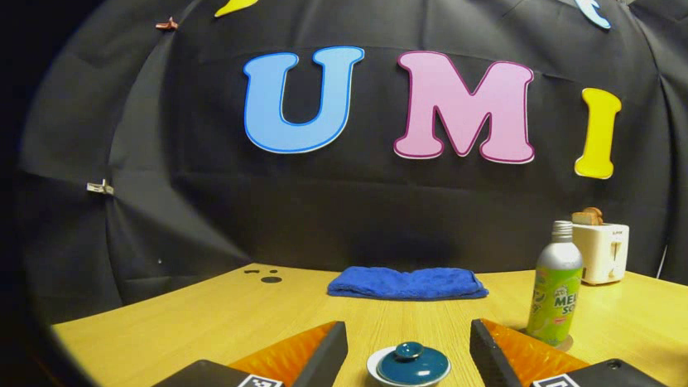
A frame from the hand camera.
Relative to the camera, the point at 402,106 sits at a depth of 64.9 cm.
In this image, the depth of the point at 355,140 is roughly 67.8 cm.
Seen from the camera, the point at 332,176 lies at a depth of 69.8 cm.
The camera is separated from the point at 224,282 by 59.0 cm.
